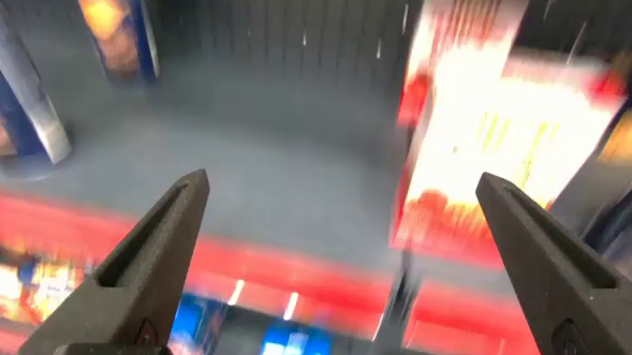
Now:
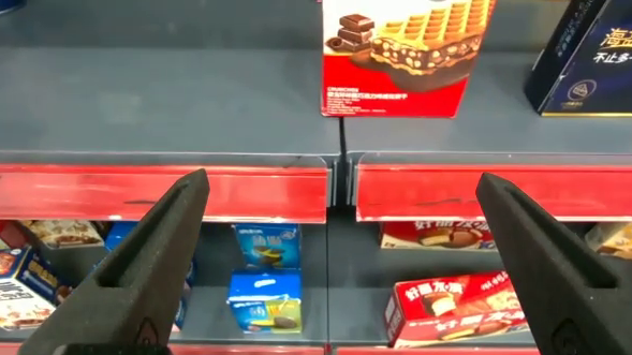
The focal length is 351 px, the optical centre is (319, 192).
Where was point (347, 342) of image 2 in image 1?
out of view
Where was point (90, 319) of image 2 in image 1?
on the gripper
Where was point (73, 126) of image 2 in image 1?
hidden
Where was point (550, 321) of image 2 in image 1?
on the gripper
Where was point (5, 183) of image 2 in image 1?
hidden
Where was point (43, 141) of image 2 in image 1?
hidden
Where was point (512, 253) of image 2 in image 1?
on the gripper
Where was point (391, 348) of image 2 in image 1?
out of view
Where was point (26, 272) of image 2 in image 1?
hidden
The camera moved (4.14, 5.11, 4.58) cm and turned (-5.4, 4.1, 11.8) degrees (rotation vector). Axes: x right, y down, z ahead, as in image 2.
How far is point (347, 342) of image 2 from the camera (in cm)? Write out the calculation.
Match in image 1: out of view, so can't triangulate
Estimated depth ≈ 51.1 cm
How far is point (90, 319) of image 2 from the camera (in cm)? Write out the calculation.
Match in image 1: it moves with the camera, so can't triangulate
Estimated depth ≈ 6.8 cm
